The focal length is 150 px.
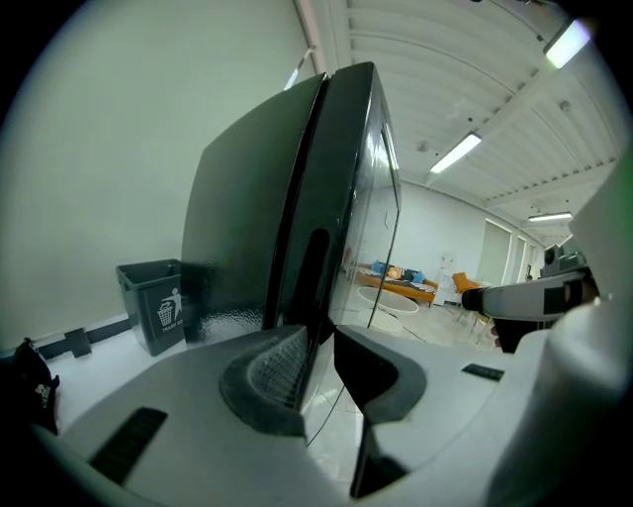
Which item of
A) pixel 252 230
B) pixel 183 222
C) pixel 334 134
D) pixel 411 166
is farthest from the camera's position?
pixel 411 166

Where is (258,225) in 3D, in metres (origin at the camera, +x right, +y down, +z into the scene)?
(-0.051, -0.022, 0.120)

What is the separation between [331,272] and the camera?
0.10 metres

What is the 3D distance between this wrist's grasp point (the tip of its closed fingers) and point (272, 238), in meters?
0.08

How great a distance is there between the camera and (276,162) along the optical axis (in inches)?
4.50

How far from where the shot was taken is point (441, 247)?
3036 mm

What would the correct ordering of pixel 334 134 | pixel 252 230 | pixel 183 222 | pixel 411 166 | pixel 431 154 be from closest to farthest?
pixel 334 134 → pixel 252 230 → pixel 183 222 → pixel 431 154 → pixel 411 166

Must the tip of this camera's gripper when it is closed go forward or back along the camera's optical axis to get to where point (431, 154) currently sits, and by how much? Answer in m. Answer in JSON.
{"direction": "forward", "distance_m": 1.995}

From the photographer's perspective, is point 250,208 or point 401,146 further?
point 401,146

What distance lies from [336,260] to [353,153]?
2.99 inches

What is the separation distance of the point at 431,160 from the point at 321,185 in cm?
354.5

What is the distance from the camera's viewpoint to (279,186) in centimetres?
11.2

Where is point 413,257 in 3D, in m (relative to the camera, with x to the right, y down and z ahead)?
(2.252, 0.168, 3.192)

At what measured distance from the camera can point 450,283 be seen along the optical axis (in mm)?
2825

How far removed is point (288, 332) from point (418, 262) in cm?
392.0

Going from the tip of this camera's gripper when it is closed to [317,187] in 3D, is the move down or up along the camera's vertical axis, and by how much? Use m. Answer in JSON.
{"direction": "up", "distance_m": 0.098}

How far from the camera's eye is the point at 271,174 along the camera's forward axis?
11.6 cm

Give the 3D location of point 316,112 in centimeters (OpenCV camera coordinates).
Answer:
(-0.2, -11.9, 10.1)

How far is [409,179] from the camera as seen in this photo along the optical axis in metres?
3.03

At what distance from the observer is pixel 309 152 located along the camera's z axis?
0.338ft

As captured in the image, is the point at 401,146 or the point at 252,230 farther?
the point at 401,146

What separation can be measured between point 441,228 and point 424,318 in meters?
2.27

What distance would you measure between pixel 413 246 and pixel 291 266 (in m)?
3.81

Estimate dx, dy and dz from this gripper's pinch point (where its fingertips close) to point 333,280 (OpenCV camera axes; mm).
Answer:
(2, -33, -10)

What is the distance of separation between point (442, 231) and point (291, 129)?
13.847 ft

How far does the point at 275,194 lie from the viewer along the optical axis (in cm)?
11.3

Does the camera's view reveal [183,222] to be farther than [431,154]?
No
